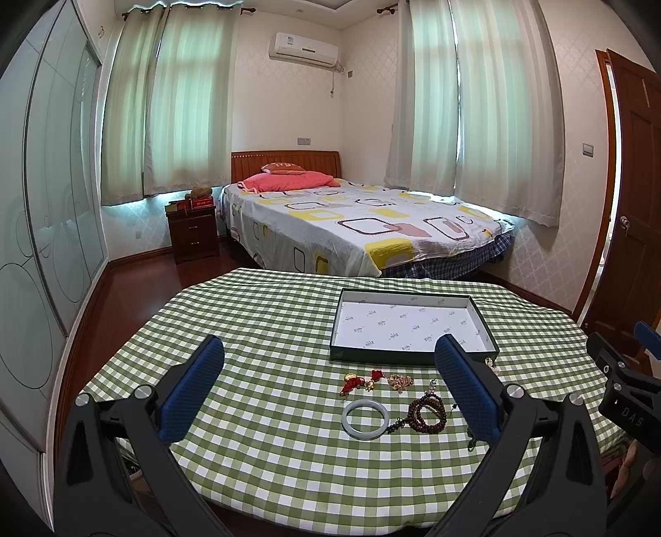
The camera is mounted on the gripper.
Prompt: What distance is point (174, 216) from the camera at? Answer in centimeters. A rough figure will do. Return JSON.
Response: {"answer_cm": 190}

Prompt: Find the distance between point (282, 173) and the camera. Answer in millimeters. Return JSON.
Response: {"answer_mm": 2353}

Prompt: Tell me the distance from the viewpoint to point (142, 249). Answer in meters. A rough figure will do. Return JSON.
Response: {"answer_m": 2.11}

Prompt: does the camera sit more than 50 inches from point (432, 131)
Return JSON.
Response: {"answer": true}

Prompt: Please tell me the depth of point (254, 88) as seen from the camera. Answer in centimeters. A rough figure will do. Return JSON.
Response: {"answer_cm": 219}

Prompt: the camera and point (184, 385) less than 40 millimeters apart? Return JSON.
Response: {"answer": false}

